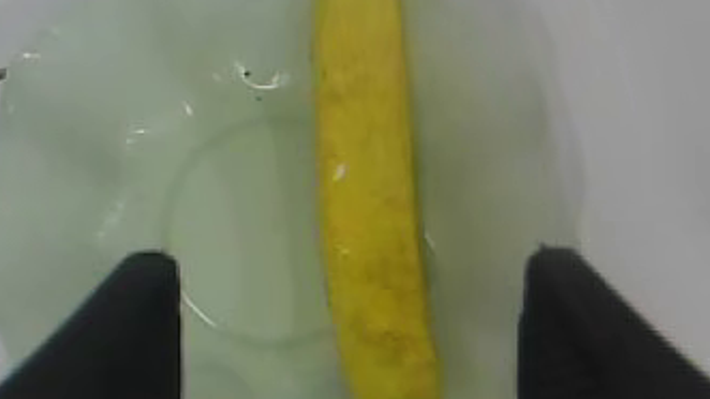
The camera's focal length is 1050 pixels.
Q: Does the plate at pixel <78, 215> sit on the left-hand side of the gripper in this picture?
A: Yes
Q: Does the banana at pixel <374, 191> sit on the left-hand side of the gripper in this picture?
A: No
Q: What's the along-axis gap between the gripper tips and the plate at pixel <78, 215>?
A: 25.2 cm
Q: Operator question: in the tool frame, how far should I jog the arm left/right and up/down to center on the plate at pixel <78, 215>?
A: Left by 10.2 cm / down by 13.2 cm
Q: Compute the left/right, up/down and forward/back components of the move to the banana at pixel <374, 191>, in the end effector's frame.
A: Right by 1.1 cm / down by 11.8 cm / forward by 24.5 cm
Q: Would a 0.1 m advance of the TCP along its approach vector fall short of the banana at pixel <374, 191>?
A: Yes
